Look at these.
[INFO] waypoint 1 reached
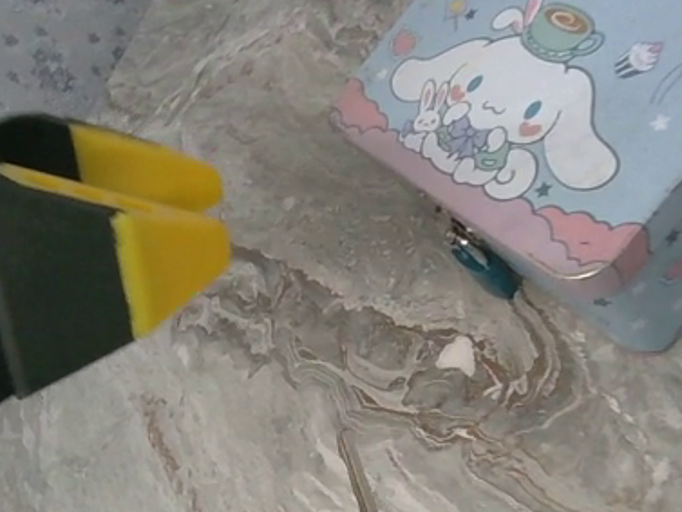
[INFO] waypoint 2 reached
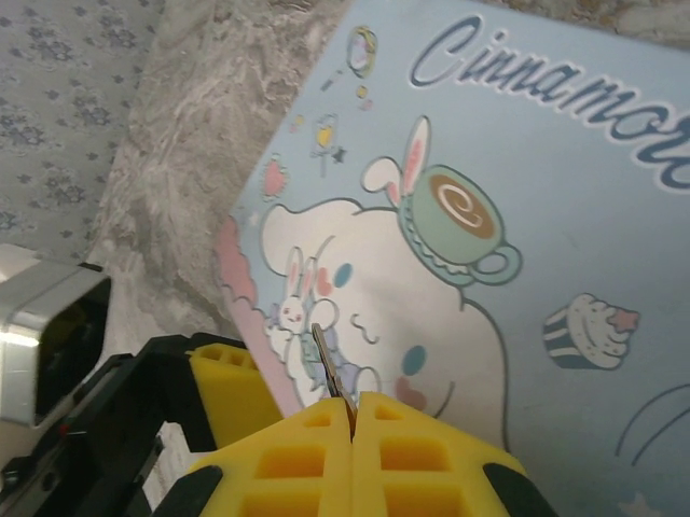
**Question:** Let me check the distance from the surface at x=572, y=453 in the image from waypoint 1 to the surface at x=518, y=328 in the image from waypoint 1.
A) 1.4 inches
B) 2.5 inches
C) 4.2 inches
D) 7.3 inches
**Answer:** B

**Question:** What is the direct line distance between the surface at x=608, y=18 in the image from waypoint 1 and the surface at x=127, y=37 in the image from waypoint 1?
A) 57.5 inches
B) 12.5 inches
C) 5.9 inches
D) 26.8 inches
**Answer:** D

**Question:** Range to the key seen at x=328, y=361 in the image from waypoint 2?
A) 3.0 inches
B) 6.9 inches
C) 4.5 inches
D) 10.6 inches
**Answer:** C

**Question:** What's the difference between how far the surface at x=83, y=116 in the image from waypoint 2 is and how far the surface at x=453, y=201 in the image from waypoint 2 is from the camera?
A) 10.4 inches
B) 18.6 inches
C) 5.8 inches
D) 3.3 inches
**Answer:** B

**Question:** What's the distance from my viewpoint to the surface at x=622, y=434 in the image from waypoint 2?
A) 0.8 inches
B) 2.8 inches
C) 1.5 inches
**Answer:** B

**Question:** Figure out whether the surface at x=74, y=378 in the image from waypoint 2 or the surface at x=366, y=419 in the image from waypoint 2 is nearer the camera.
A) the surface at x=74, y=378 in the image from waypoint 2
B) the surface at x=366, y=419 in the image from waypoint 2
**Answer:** B

